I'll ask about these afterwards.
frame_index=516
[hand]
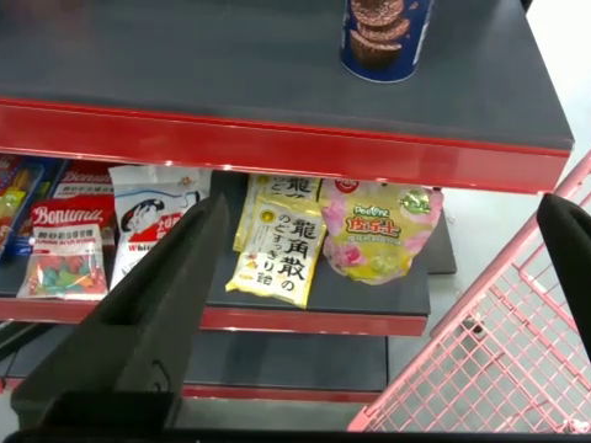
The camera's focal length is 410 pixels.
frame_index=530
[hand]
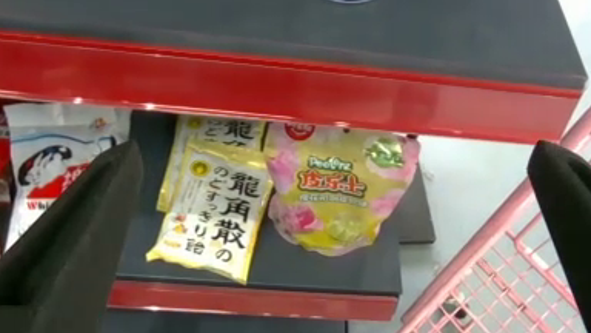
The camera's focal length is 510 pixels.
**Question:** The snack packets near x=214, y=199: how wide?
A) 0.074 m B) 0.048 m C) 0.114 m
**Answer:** C) 0.114 m

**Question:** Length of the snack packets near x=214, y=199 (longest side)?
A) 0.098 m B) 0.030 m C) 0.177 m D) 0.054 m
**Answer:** C) 0.177 m

